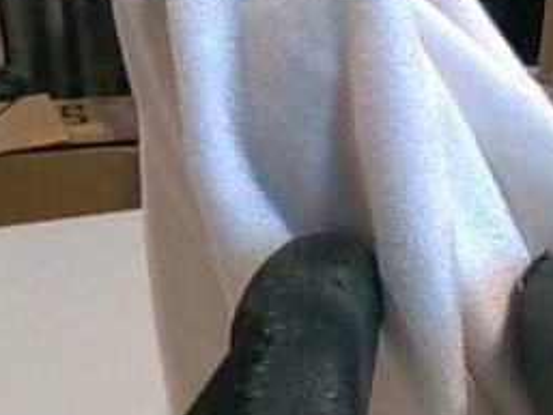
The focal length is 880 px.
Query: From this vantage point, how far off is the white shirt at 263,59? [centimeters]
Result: Roughly 10.6 cm
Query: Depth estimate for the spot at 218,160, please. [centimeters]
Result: Roughly 10.8 cm
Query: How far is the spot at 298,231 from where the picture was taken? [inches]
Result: Roughly 4.2 in
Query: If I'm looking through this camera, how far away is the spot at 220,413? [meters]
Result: Roughly 0.069 m
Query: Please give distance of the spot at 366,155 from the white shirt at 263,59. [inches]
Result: Roughly 0.7 in
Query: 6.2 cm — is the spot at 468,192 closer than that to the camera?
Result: No
